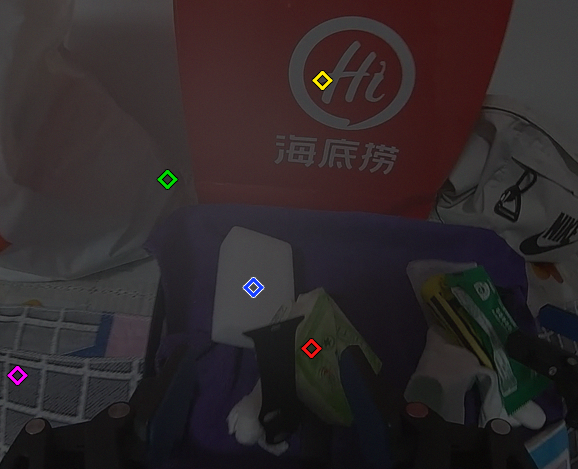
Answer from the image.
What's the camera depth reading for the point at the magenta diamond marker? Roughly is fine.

0.15 metres.

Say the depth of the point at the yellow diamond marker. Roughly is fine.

0.18 metres.

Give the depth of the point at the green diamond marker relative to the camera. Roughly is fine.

0.24 metres.

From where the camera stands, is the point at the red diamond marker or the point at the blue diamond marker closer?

The point at the red diamond marker.

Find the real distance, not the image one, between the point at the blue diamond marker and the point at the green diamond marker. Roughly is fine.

0.13 metres.

